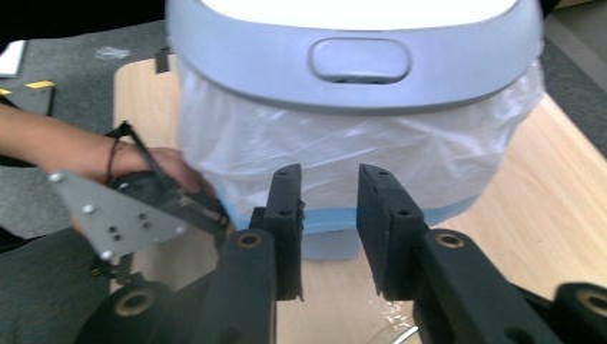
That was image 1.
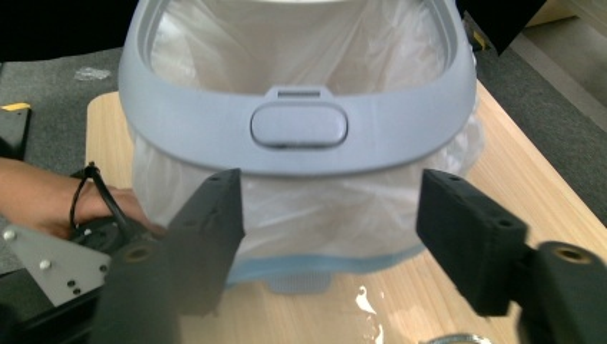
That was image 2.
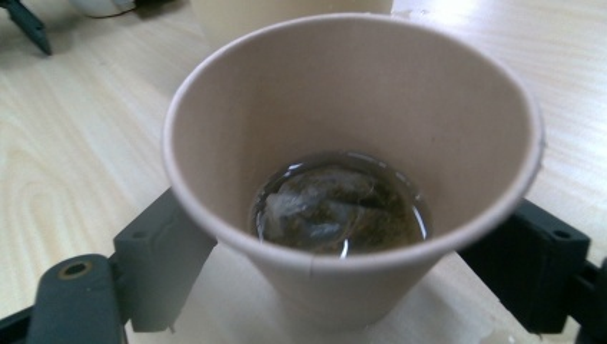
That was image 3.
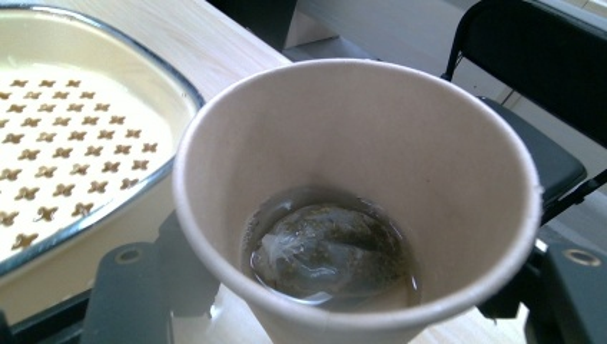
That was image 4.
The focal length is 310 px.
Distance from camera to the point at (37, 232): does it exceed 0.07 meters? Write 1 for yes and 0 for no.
1
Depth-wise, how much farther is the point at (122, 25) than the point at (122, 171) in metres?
0.285
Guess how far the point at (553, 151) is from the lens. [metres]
0.888
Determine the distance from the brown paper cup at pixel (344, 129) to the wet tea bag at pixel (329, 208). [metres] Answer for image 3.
0.034
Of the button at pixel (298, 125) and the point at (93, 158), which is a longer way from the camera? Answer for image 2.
point at (93, 158)
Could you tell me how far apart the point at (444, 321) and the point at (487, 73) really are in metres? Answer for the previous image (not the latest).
0.087
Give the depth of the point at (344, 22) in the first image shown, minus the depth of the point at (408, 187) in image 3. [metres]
0.028
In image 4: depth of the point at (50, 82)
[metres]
0.158
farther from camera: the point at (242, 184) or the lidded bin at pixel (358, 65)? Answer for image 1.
point at (242, 184)
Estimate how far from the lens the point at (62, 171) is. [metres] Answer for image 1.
0.206
